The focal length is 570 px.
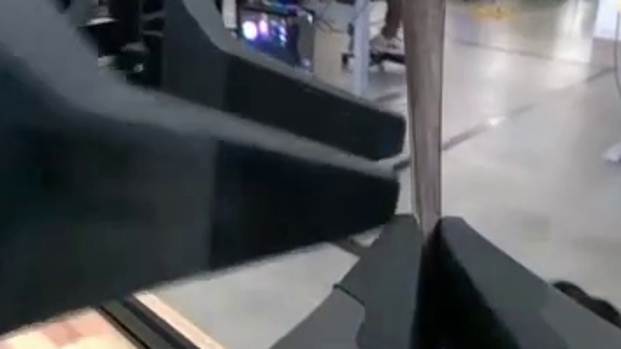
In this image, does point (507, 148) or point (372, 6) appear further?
point (372, 6)

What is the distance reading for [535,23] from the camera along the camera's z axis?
16.860ft

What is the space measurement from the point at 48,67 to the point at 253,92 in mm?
75

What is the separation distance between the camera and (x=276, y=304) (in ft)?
5.480

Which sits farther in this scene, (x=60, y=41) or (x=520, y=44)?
(x=520, y=44)

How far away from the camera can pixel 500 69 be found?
4.219 meters

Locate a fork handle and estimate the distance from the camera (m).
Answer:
(421,25), 0.091 m

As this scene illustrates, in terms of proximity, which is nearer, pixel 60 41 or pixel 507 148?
pixel 60 41

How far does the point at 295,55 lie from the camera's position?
3555mm

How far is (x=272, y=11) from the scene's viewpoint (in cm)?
353.4

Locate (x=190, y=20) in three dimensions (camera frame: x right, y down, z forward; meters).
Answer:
(-0.035, -0.047, 0.174)

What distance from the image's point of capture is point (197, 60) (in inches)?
6.86

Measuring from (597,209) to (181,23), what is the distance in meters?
2.311

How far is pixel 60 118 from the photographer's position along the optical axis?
0.334 feet

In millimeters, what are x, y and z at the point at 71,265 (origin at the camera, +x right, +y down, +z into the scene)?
(-45, 17, 115)

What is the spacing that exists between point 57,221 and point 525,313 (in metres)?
0.084

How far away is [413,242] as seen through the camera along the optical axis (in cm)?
9.1

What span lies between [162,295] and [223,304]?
18.8cm
